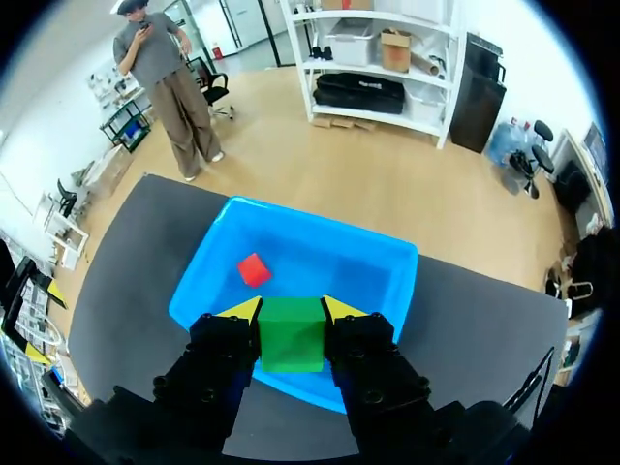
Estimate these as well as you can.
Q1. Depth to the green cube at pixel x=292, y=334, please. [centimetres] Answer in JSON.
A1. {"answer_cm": 9}

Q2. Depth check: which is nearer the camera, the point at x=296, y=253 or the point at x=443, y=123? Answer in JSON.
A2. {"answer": "point at x=296, y=253"}

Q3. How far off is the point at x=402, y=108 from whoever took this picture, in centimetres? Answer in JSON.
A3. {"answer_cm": 125}

